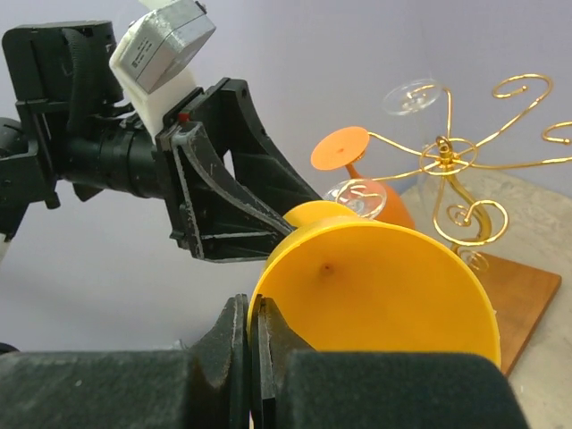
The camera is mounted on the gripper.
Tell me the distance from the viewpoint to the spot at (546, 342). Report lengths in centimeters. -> 55.5
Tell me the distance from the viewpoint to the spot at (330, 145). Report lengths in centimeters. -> 49.3
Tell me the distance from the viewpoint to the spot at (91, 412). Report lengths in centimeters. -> 2.8
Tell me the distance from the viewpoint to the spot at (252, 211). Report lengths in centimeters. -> 24.5
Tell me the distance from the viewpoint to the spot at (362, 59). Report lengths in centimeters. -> 73.6
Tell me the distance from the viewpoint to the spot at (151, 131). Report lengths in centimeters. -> 22.6
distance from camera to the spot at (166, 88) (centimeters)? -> 22.5
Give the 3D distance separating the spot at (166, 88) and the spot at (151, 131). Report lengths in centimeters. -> 2.7
